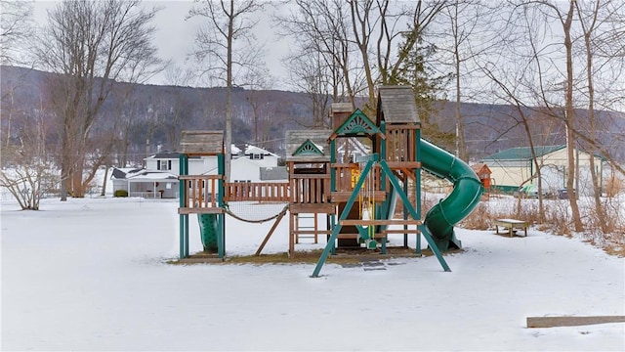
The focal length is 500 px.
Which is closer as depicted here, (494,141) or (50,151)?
(494,141)

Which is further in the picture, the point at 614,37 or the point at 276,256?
the point at 276,256

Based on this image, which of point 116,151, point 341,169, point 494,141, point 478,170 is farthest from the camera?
point 116,151

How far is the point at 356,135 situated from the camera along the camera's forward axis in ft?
40.5

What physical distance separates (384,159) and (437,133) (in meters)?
13.1

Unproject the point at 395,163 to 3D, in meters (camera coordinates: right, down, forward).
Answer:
(1.88, -0.27, 11.25)

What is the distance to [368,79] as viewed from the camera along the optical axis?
21.8 meters

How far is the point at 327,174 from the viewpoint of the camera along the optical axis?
12.0m

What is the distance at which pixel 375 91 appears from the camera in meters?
24.7

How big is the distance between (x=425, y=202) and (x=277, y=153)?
57.4 meters

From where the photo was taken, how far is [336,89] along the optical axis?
1175 inches

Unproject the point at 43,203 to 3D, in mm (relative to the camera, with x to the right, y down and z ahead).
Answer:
(-17829, 1844, 33094)

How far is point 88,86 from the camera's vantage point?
3794cm

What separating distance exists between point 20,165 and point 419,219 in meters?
25.1

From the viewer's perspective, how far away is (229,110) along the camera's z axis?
3000 cm

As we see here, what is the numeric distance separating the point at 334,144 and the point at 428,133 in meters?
12.2

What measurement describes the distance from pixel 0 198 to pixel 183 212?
1308 inches

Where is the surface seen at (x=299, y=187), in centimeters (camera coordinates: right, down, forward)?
(-31, 27, 1193)

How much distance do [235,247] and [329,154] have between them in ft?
13.0

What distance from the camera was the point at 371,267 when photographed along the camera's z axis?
10.2 meters

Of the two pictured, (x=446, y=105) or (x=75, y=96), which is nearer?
(x=446, y=105)

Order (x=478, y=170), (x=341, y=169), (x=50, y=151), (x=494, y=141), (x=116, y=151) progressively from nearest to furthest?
(x=341, y=169), (x=494, y=141), (x=50, y=151), (x=478, y=170), (x=116, y=151)

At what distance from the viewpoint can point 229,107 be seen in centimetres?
3009
